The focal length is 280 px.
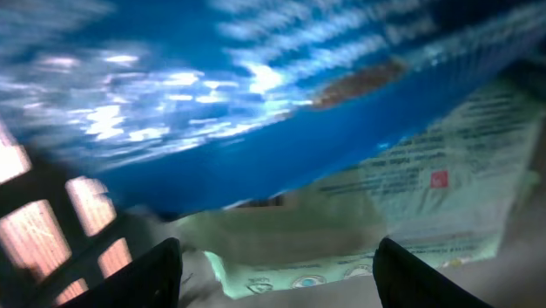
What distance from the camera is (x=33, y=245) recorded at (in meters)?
0.088

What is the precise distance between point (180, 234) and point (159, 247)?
2.50 inches

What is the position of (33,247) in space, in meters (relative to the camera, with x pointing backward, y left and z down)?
(-0.088, 0.075, 0.029)

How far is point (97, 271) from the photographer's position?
0.113m

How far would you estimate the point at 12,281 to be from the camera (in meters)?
0.083

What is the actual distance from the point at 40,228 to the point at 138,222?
4.5 centimetres

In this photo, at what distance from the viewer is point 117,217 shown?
0.121m

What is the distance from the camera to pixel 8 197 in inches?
3.18

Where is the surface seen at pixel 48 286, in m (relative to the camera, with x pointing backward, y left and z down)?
(-0.093, 0.074, 0.044)

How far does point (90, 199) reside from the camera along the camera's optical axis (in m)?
0.108

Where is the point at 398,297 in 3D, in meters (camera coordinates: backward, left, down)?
(-0.079, -0.036, 0.041)

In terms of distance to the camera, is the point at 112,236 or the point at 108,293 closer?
the point at 108,293

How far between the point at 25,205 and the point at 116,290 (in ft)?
0.161

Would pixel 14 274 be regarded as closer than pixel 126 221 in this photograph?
Yes

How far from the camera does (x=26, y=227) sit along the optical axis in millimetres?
86

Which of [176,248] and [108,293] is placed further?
[176,248]

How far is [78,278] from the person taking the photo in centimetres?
10.4

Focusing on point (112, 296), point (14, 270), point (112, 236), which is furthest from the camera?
point (112, 236)

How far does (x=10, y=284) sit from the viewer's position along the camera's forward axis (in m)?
0.083

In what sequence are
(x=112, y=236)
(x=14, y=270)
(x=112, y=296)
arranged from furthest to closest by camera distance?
(x=112, y=236) > (x=14, y=270) > (x=112, y=296)

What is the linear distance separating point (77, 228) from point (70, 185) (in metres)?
0.016

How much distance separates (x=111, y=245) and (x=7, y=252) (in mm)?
40
